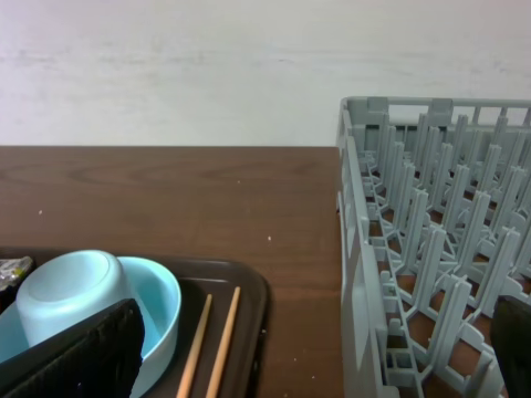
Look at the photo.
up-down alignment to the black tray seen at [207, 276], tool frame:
down 0.138 m
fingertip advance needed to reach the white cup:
0.098 m
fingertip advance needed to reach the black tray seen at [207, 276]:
0.205 m
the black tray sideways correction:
left 0.097 m
